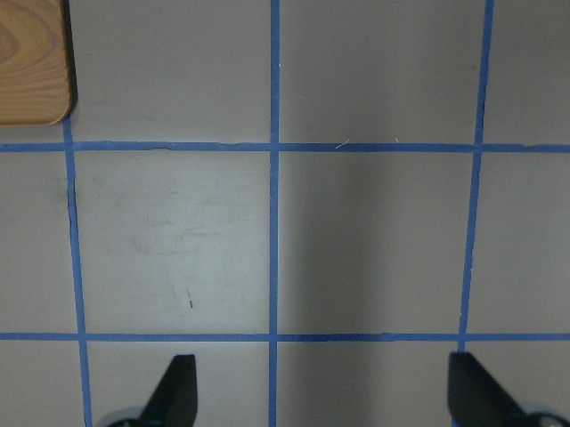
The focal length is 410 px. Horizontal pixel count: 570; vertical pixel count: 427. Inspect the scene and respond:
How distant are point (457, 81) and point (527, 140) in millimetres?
111

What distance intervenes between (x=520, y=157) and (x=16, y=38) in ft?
1.957

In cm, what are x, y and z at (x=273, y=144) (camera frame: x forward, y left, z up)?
(48.3, 1.8, 8.0)

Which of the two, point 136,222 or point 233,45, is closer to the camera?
point 233,45

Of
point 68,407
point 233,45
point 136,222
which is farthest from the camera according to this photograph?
point 68,407

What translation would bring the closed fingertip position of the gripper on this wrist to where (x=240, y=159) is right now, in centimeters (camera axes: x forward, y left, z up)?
(32.5, 6.8, 12.1)

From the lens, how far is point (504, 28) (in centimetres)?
46.5

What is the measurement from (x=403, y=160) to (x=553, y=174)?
18.3 cm

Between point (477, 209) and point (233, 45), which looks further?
point (477, 209)

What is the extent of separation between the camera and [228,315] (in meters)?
0.516

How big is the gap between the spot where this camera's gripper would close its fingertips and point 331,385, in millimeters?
409

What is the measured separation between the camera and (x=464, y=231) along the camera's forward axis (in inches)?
19.77

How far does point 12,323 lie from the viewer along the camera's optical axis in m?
0.515

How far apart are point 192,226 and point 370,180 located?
220mm

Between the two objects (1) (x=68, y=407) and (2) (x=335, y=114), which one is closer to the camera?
(2) (x=335, y=114)

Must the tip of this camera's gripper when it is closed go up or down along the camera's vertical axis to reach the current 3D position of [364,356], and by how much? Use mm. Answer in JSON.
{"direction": "down", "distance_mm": 125}

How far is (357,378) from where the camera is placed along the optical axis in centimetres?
53.1

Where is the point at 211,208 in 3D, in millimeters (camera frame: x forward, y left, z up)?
(495, 93, 5)

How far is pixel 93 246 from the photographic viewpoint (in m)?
0.500

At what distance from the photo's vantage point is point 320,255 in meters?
0.505

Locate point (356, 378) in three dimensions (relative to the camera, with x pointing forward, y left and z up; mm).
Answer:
(531, -87, -214)

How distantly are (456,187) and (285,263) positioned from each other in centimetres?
22.6

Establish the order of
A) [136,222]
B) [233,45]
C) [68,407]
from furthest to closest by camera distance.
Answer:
[68,407]
[136,222]
[233,45]

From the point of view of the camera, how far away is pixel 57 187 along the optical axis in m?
0.489

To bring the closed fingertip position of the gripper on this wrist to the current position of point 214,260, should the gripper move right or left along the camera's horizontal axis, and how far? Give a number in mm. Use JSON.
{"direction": "left", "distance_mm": 103}

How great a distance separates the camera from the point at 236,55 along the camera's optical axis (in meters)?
0.467

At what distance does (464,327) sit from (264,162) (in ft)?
1.073
